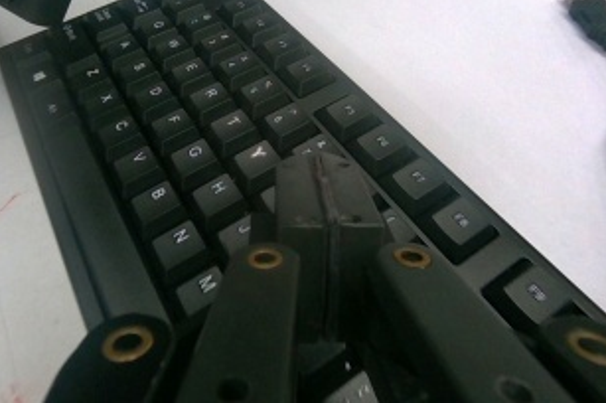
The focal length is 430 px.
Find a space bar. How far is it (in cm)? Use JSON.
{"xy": [127, 295], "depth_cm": 13.0}
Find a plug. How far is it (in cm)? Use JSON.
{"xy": [589, 10], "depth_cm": 21.7}
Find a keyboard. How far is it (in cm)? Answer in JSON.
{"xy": [174, 91], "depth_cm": 18.4}
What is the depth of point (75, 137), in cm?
16.8
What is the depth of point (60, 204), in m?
0.155
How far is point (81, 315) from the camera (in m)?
0.144
